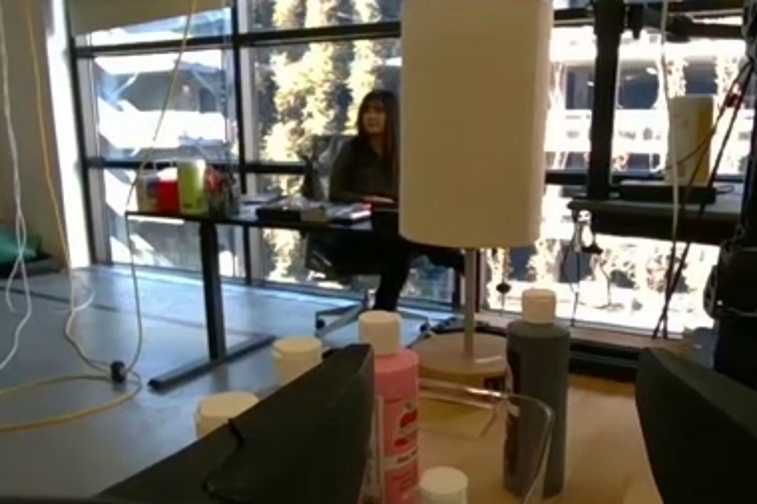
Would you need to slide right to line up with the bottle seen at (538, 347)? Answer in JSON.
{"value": true}
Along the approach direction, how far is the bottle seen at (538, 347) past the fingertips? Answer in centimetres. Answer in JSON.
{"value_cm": 33.6}
